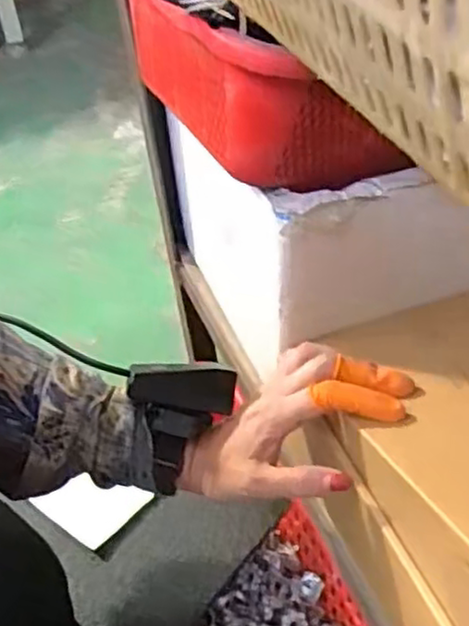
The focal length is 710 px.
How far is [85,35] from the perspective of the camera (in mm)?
1848

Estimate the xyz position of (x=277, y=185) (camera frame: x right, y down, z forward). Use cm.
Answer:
(2.8, -8.4, 46.9)

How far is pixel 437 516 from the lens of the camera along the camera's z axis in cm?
35.8

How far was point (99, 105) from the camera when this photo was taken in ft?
4.858

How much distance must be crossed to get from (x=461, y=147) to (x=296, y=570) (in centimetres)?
55.9

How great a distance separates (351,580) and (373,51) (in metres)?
0.441

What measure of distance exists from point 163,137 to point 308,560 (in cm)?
41.9

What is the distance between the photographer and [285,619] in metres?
0.574

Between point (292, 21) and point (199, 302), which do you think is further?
point (199, 302)

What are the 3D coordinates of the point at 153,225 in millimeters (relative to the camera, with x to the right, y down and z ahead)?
(-132, -142, 1160)

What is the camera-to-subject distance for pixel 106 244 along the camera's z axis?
116.6 cm

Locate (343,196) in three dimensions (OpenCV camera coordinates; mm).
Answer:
(72, -77, 468)

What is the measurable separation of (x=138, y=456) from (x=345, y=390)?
140 millimetres

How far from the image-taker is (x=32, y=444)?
0.442 m

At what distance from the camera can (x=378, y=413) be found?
0.428m

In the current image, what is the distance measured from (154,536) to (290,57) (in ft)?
1.233

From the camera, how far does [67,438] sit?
0.452 metres

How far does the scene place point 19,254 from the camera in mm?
1190

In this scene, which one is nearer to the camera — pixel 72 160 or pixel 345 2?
pixel 345 2

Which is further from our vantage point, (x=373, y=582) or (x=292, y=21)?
(x=373, y=582)

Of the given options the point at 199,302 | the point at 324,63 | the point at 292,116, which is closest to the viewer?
the point at 324,63

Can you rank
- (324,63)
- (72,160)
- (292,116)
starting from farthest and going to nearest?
(72,160) → (292,116) → (324,63)

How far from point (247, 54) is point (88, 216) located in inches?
34.69
